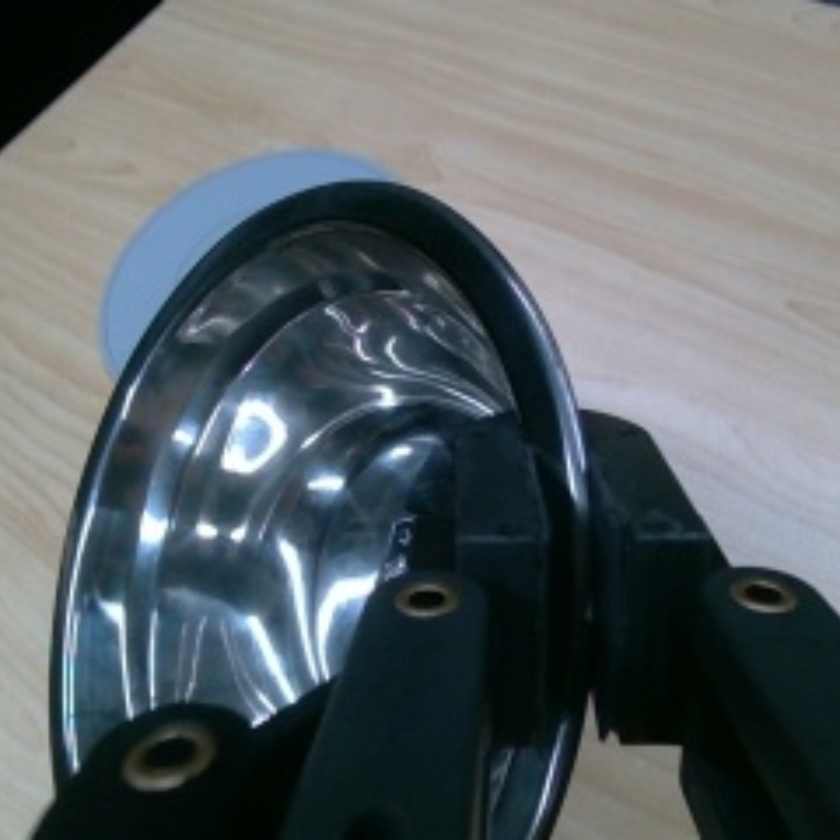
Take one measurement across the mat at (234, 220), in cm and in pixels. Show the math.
Real span: about 14.5 cm
Edges: (98, 319), (334, 150)
Span in the image = sqrt((334 - 98)^2 + (319 - 150)^2) = 290 px
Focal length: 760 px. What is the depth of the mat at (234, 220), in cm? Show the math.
Depth = focal length * real span / span in the image = 760 * 14.5 / 290 = 38.0 cm
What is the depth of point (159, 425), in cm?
17.4
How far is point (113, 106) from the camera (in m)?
0.442
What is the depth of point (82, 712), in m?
0.164
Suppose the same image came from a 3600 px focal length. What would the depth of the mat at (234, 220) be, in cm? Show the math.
Depth = focal length * real span / span in the image = 3600 * 14.5 / 290 = 180.0 cm
